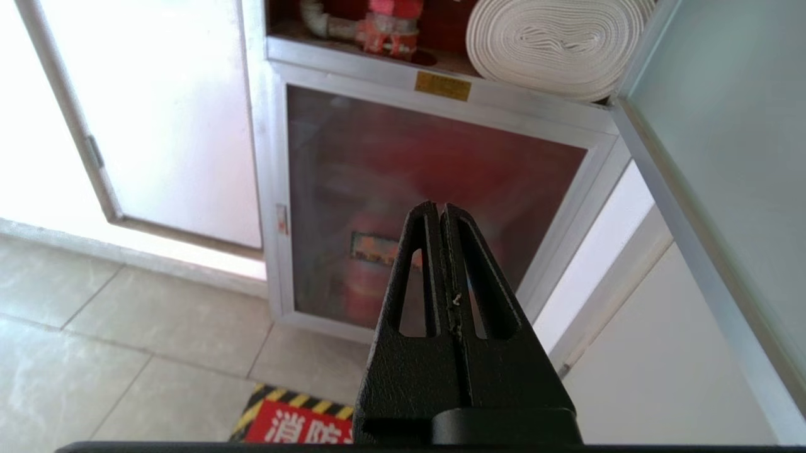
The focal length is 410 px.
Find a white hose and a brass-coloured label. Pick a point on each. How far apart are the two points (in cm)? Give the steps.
White hose: at (552, 46), depth ≈ 66.1 cm
Brass-coloured label: at (441, 85), depth ≈ 69.2 cm
Difference in the image plane ≈ 18.7 cm
Depth difference = 69.2 − 66.1 = 3.1 cm
Total distance = √(difference in the image plane² + depth difference²) = √(18.7² + 3.1²) = 19.0 cm
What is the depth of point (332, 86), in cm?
72.7
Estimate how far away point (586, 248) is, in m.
0.819
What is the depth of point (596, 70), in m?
0.664
